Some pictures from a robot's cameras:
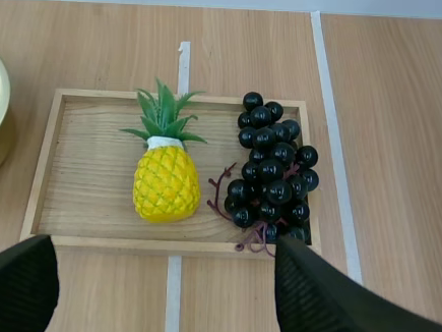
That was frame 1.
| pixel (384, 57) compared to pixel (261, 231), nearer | pixel (261, 231) |
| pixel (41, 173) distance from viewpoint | 36.0 centimeters |
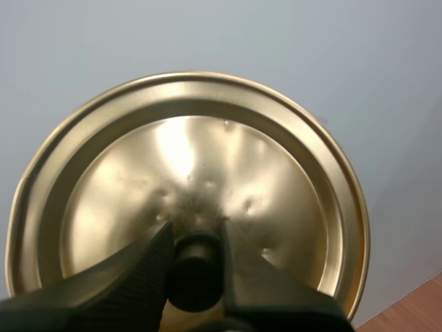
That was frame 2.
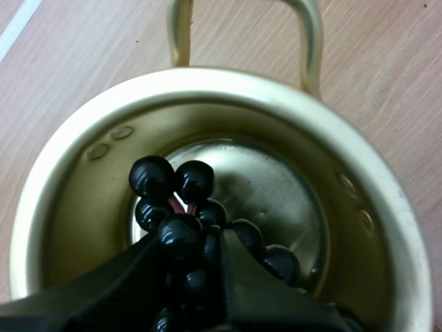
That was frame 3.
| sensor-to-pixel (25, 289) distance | 11.5 centimeters |
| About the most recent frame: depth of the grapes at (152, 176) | 11.6 centimeters |
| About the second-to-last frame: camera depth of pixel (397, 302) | 55.9 centimeters |
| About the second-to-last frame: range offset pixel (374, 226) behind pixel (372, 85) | 10.3 centimeters |
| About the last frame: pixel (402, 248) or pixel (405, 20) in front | pixel (402, 248) |
